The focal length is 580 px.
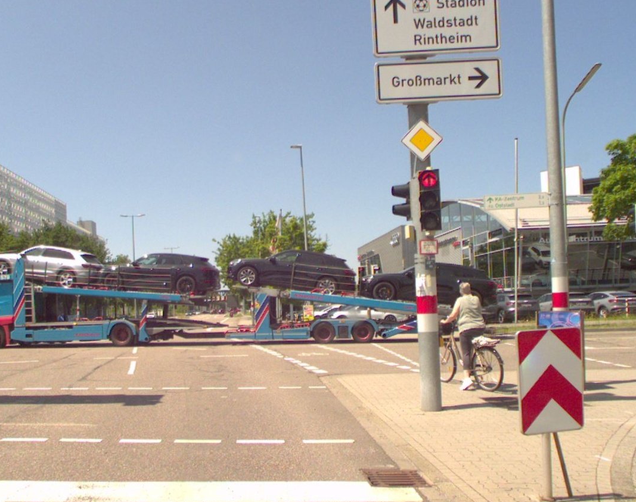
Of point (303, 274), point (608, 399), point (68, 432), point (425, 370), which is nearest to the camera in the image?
point (68, 432)

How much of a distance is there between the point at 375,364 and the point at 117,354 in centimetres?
820

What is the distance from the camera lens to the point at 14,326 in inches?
833

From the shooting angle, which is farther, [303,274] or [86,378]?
[303,274]

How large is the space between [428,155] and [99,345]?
18352mm

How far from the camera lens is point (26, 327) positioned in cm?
2115

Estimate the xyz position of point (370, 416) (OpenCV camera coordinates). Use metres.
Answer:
(0.63, 2.16, 7.62)

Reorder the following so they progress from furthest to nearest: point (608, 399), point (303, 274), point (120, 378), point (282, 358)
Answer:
point (303, 274)
point (282, 358)
point (120, 378)
point (608, 399)

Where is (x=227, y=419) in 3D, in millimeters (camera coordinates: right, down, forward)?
(-1222, 2186, 7347)

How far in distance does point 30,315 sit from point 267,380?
1452cm

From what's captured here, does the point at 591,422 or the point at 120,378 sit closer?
the point at 591,422

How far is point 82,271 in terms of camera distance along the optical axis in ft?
70.7

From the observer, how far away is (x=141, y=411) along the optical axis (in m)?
7.75

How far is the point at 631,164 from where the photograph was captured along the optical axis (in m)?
24.4

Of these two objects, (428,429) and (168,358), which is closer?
(428,429)

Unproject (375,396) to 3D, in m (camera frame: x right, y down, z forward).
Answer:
(0.82, 2.26, 9.04)

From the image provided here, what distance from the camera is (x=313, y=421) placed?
7165mm

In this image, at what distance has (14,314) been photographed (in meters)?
21.4

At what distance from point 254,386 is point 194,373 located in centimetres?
240

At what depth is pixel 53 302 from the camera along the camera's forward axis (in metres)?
23.6

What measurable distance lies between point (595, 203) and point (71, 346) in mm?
21605

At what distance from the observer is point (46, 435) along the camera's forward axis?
6238mm

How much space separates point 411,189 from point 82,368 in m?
9.13
